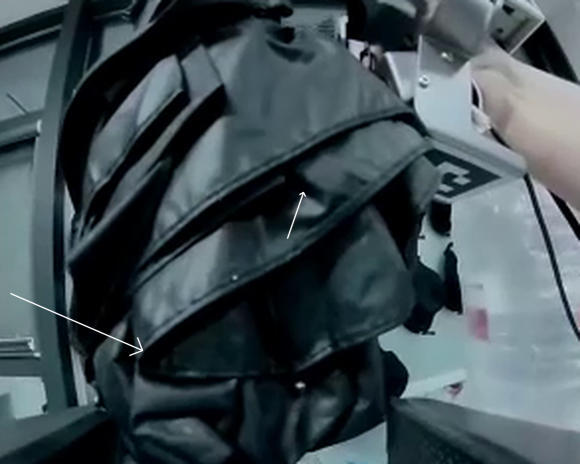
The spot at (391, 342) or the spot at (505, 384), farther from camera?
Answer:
The spot at (391, 342).
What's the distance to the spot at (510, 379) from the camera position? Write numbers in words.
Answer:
Four hundred millimetres.
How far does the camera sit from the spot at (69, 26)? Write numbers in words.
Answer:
Nine hundred thirty-three millimetres.
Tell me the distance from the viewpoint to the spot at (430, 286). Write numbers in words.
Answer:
Nine hundred fourteen millimetres.
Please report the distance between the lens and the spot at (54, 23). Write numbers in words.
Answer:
One thousand fifty-one millimetres.
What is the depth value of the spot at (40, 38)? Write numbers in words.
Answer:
One thousand eighty-seven millimetres.
